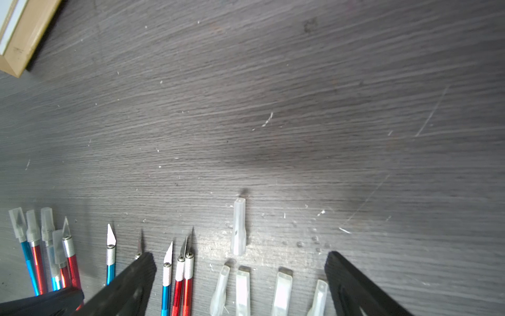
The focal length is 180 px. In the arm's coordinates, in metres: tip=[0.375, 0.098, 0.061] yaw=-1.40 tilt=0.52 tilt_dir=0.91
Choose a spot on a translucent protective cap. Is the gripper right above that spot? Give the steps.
Translucent protective cap: pixel (239, 236)
Going straight down, the gripper lands at: (267, 222)
Gap right in the picture: about -0.020 m
Gap up in the picture: about -0.010 m
Picture right, in the arm's axes = (cos(yaw), sin(yaw)) = (cos(-1.40), sin(-1.40)) = (0.170, -0.985)
Picture up, in the arm's axes = (-sin(yaw), cos(yaw)) = (0.985, 0.170)
Move = gap right * picture right + gap up * picture up = -0.020 * (0.170, -0.985) + (-0.010) * (0.985, 0.170) = (-0.013, 0.018) m
Goal = tip + move = (0.375, 0.098) + (-0.013, 0.018) = (0.362, 0.116) m
Distance to move = sqrt((-0.013)^2 + 0.018^2) = 0.022 m
Lined up (within 0.02 m)? 0.022 >= 0.02, so no
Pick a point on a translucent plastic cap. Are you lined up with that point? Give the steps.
Translucent plastic cap: pixel (60, 259)
Going straight down, the gripper lands at: (267, 222)
Gap right in the picture: about -0.270 m
Gap up in the picture: about -0.084 m
Picture right, in the arm's axes = (cos(yaw), sin(yaw)) = (cos(-1.40), sin(-1.40)) = (0.170, -0.985)
Picture up, in the arm's axes = (-sin(yaw), cos(yaw)) = (0.985, 0.170)
Move = gap right * picture right + gap up * picture up = -0.270 * (0.170, -0.985) + (-0.084) * (0.985, 0.170) = (-0.129, 0.252) m
Goal = tip + move = (0.375, 0.098) + (-0.129, 0.252) = (0.246, 0.350) m
Distance to move = sqrt((-0.129)^2 + 0.252^2) = 0.283 m
Lined up (within 0.02 m)? 0.283 >= 0.02, so no
